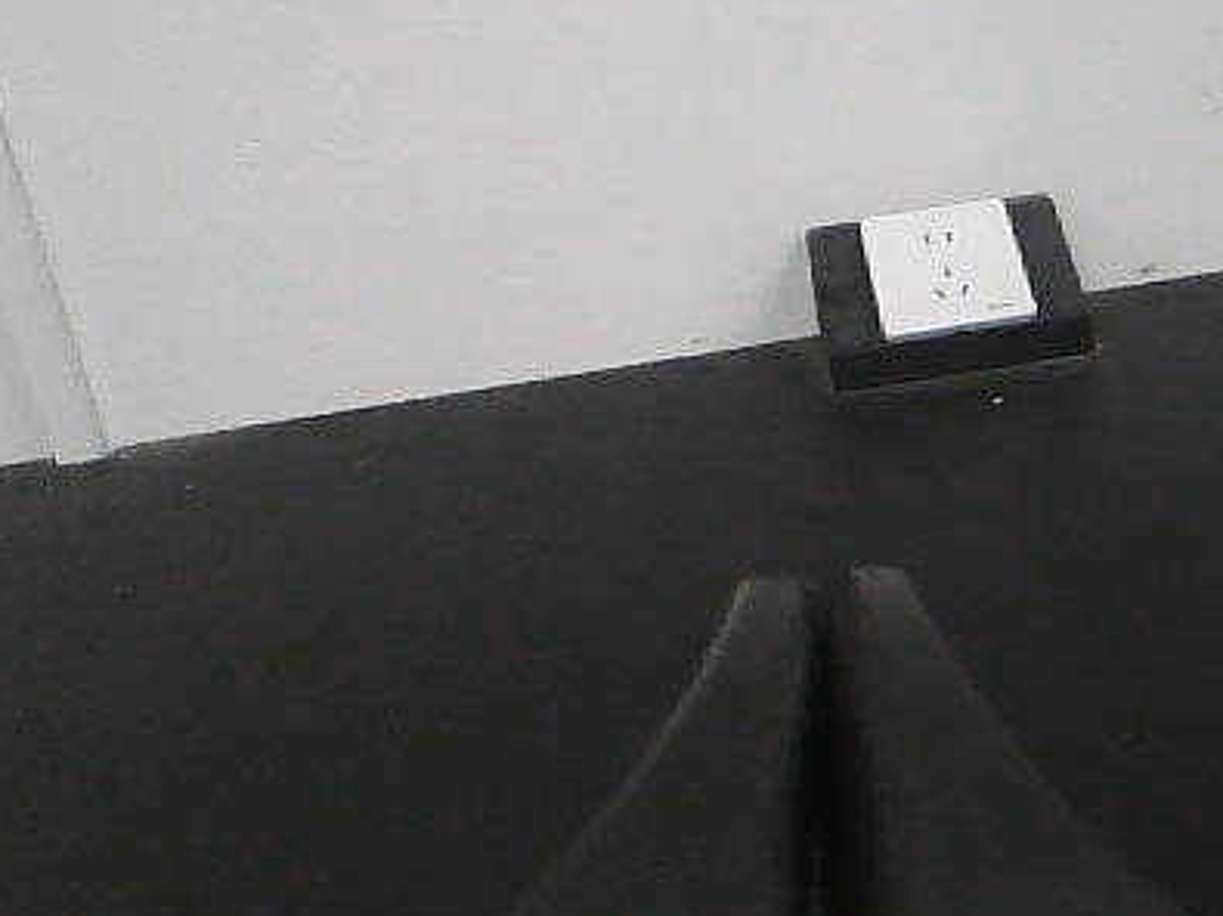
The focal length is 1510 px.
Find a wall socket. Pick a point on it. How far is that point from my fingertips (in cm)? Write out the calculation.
Where the fingertips would meet: at (835, 668), depth ≈ 12.0 cm
Wall socket: at (948, 270), depth ≈ 84.4 cm
Forward = object depth - fingertip depth = 84.4 - 12.0 = 72.4 cm
Right of the fingertips ≈ 6.5 cm
Down from the fingertips ≈ -4.1 cm
Distance = √(forward² + right² + down²) = √(72.4² + 6.5² + (-4.1)²) = 72.8 cm
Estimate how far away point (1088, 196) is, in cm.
89.8
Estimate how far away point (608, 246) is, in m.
0.875
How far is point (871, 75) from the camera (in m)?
0.856
